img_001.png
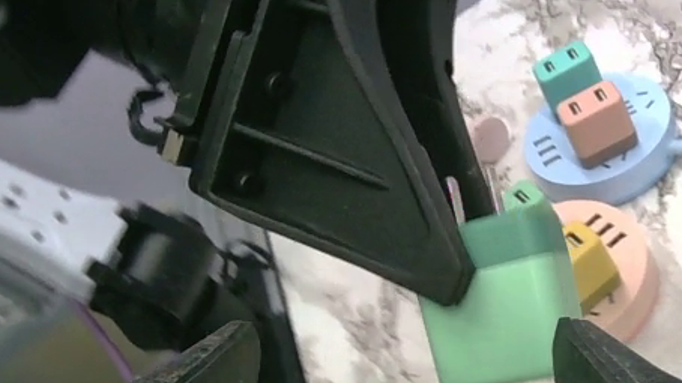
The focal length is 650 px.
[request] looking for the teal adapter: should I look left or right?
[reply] right
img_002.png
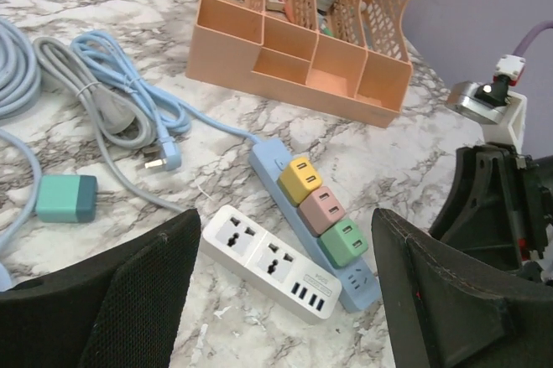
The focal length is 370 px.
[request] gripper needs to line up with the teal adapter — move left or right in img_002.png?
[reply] left
